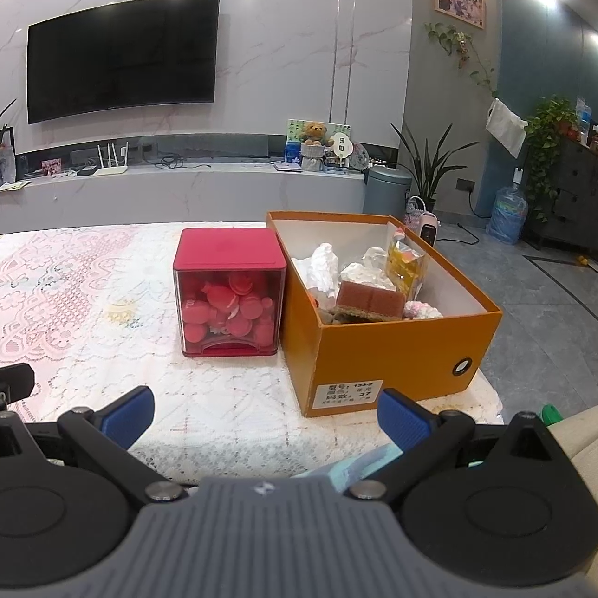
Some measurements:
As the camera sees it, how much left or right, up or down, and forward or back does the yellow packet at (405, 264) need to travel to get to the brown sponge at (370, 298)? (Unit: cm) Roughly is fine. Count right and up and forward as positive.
(-7, -5, -9)
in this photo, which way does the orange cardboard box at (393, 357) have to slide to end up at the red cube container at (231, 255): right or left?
left
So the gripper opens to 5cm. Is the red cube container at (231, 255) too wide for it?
Yes.
